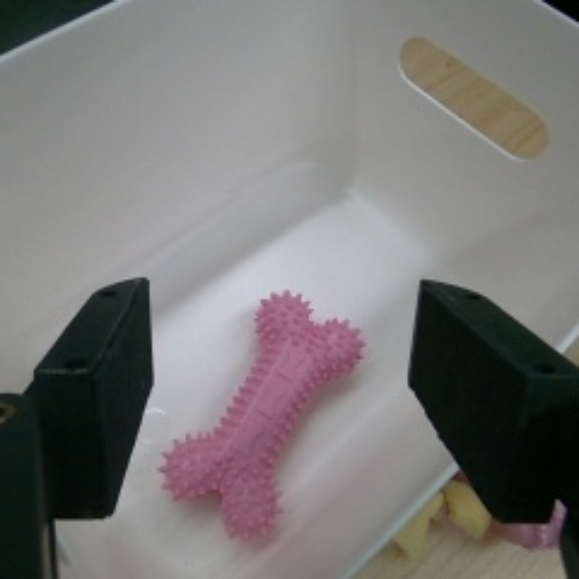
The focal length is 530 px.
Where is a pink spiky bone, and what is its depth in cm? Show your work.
Location: (264, 408)
Opposite edges: (216, 498), (315, 319)
Span in pixels = √((315 − 216)² + (498 − 319)²) = 205 px
True span ≈ 9.6 cm
Distance from the camera = focal length × true span ÷ span in pixels = 530 × 9.6 ÷ 205 = 24.8 cm
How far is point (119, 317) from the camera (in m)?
0.085
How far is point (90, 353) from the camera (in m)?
0.075
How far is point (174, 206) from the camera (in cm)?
29.1
